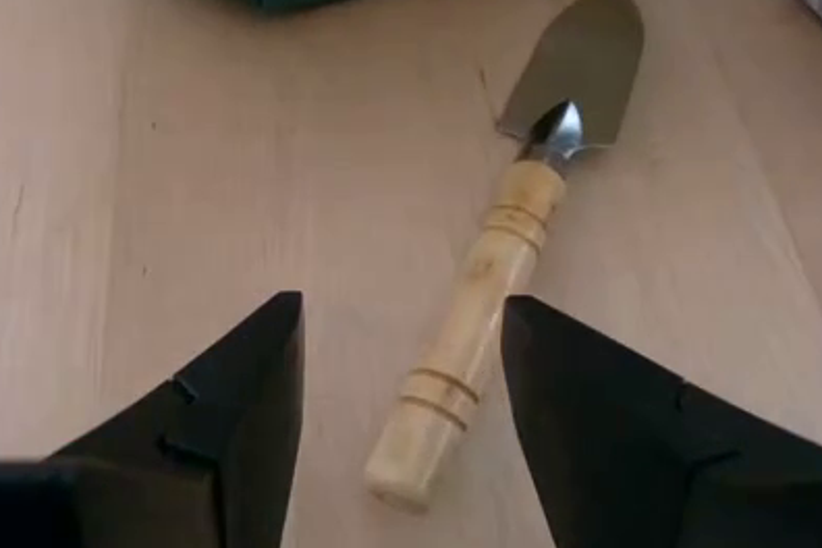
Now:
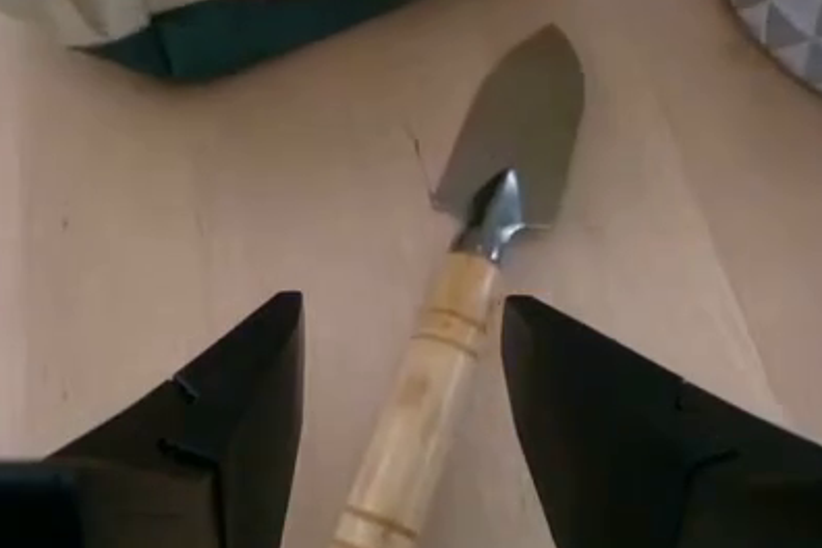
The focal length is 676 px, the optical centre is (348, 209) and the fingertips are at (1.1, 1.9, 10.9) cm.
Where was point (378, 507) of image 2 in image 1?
[443, 365]
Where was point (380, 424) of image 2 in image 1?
[449, 297]
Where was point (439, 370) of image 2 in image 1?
[503, 256]
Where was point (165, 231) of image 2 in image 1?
[247, 143]
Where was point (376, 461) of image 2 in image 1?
[443, 328]
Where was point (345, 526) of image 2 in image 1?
[412, 385]
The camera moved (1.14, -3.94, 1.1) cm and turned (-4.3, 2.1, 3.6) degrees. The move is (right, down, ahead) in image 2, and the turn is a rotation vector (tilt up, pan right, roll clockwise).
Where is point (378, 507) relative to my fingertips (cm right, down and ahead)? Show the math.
In image 1: (443, 365)
Lens distortion: small
Corrected for the turn = (443, 365) rotated by (4.3, -2.1, -3.6) degrees = (425, 306)
Parallax in y = 306 - 507 = -201 px
Pixels from centre = 306 - 209 = 97 px
Depth = (focal length * move down - pixels from centre * move ahead) / parallax = (676 * (-3.94) - 97 * 1.1) / (-201) = (-2663.44 - 106.7) / (-201) = -2770.14 / (-201) = 13.8 cm
Right of the camera = (x - centre x) * depth / focal length = (378 - 348) * 13.8 / 676 = 0.6 cm
Down from the camera = (y - centre y) * depth / focal length = (507 - 209) * 13.8 / 676 = 6.1 cm
From the fingertips = (right, down, depth) - fingertips = (0.6, 6.1, 13.8) - (1.1, 1.9, 10.9) = (-0.5, 4.2, 2.9) cm
Would the fingertips close on that exact spot? no
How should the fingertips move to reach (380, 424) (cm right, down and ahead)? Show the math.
In image 1: (449, 297)
Lens distortion: small
Corrected for the turn = (449, 297) rotated by (4.3, -2.1, -3.6) degrees = (427, 240)
Parallax in y = 240 - 424 = -184 px
Pixels from centre = 240 - 209 = 31 px
Depth = (focal length * move down - pixels from centre * move ahead) / parallax = (676 * (-3.94) - 31 * 1.1) / (-184) = (-2663.44 - 34.1) / (-184) = -2697.54 / (-184) = 14.7 cm
Right of the camera = (x - centre x) * depth / focal length = (380 - 348) * 14.7 / 676 = 0.7 cm
Down from the camera = (y - centre y) * depth / focal length = (424 - 209) * 14.7 / 676 = 4.7 cm
From the fingertips = (right, down, depth) - fingertips = (0.7, 4.7, 14.7) - (1.1, 1.9, 10.9) = (-0.4, 2.8, 3.8) cm
Would the fingertips close on that exact spot? no
